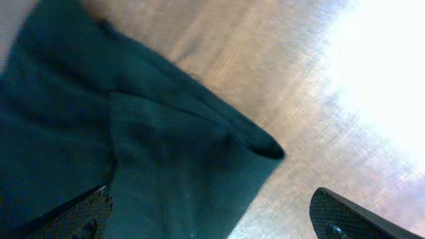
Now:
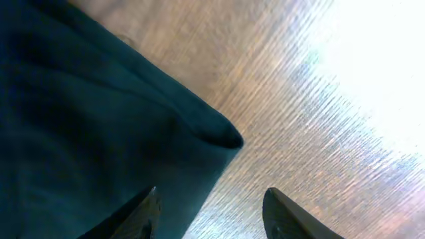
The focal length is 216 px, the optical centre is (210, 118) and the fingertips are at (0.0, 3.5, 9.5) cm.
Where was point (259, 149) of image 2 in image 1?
[297, 161]
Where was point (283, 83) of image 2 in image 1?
[319, 108]
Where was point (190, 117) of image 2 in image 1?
[242, 133]
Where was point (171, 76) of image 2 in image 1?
[228, 102]
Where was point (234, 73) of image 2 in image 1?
[278, 100]
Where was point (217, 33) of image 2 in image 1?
[265, 70]
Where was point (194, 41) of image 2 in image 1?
[247, 76]
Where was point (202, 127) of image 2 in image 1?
[251, 141]
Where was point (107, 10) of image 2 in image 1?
[183, 57]
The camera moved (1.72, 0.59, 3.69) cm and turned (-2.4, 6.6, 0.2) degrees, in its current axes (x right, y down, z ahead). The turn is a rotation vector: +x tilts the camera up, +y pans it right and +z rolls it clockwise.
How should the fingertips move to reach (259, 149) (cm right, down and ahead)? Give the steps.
Same point in image 1: (297, 161)
Lens distortion: small, but the shift is too small to rely on once the turn is undone
Estimated depth ≈ 14.1 cm
Right of the camera = (x − centre x) × depth ÷ focal length = (259 − 210) × 14.1 ÷ 216 = 3.2 cm
Down from the camera = (y − centre y) × depth ÷ focal length = (149 − 118) × 14.1 ÷ 216 = 2.0 cm
From the fingertips = (right, down, depth) − fingertips = (3.2, 2.0, 14.1) − (0.0, 3.5, 9.5) = (3.2, -1.5, 4.6) cm
Between the fingers? no
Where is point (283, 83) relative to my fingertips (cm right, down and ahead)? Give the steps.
Same point in image 1: (319, 108)
Lens distortion: small
Corrected for the turn = (319, 108) rotated by (2.4, -6.6, -0.2) degrees = (290, 99)
Parallax in y = 99 − 83 = 16 px
Pixels from centre = 99 − 118 = -19 px
Depth = (focal length × move down − pixels from centre × move ahead) ÷ parallax = (216 × 0.59 − (-19) × 3.69) ÷ 16 = (127.44 − (-70.11)) ÷ 16 = 197.55 ÷ 16 = 12.3 cm
Right of the camera = (x − centre x) × depth ÷ focal length = (283 − 210) × 12.3 ÷ 216 = 4.2 cm
Down from the camera = (y − centre y) × depth ÷ focal length = (83 − 118) × 12.3 ÷ 216 = -2.0 cm
From the fingertips = (right, down, depth) − fingertips = (4.2, -2.0, 12.3) − (0.0, 3.5, 9.5) = (4.2, -5.5, 2.8) cm
Between the fingers? no
